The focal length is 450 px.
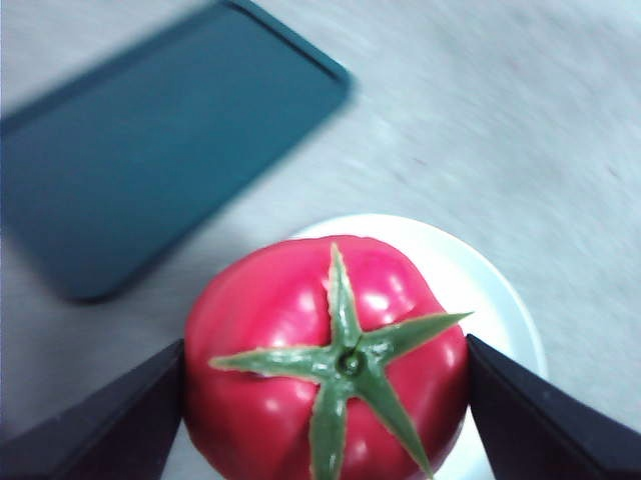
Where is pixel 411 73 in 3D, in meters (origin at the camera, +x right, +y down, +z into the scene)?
(0.075, -0.150, 0.409)

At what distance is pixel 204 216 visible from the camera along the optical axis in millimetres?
307

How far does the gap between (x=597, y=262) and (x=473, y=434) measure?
169mm

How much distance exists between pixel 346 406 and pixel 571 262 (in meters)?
0.296

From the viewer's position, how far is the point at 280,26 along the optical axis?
0.407m

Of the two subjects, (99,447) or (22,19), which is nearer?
(99,447)

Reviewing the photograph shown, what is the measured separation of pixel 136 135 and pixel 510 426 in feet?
1.047

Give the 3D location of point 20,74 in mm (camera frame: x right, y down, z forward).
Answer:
(-236, -127, 349)

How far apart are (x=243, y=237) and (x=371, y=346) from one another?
21.8cm

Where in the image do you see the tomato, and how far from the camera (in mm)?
[326,361], 101 mm

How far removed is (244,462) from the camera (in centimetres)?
10.2

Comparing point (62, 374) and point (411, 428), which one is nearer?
point (411, 428)

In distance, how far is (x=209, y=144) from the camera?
33.8 cm

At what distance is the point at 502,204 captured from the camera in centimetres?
35.4

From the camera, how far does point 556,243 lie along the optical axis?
34.4cm

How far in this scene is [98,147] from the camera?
0.324 m

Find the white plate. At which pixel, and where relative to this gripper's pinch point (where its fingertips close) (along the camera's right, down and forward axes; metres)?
(501, 301), offset (0.113, 0.011, 0.177)

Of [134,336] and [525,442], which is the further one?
[134,336]

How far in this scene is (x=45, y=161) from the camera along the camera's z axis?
313 millimetres
